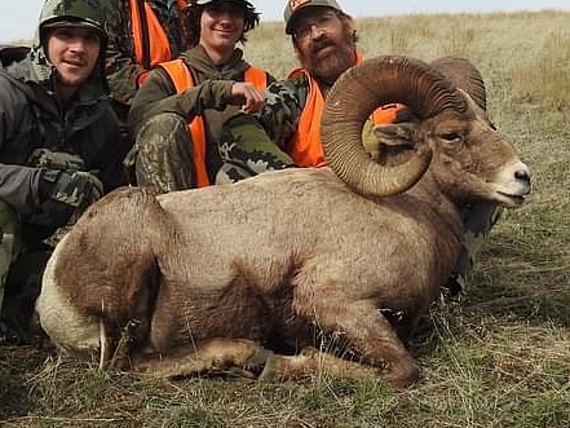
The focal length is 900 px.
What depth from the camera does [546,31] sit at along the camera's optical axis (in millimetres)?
18434

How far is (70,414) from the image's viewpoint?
4.29m

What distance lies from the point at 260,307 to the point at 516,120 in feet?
23.9

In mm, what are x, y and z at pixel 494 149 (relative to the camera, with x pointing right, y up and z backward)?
(1176, 365, -5026)

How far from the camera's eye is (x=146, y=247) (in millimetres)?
4649

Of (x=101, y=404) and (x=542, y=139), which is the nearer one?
(x=101, y=404)

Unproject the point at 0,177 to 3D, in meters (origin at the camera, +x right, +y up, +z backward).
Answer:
(-1.50, 0.19, -4.77)

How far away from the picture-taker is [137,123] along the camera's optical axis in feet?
19.8

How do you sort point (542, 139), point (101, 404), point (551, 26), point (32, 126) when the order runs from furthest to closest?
point (551, 26) → point (542, 139) → point (32, 126) → point (101, 404)

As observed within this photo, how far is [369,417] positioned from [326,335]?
2.08ft

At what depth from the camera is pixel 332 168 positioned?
4917mm

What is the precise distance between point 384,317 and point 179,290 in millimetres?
1070

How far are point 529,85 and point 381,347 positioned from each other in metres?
8.83

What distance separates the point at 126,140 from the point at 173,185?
2.49 ft

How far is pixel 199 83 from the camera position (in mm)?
6261

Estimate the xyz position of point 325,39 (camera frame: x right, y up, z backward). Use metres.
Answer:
(0.28, 1.22, -6.20)

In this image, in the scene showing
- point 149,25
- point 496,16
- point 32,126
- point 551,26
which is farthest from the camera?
point 496,16

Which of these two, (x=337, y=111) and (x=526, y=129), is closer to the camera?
(x=337, y=111)

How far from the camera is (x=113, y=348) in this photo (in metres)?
4.75

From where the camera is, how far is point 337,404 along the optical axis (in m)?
4.23

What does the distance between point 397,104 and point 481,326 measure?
1340 mm

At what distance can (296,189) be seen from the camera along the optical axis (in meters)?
4.92

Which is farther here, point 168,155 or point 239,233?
point 168,155
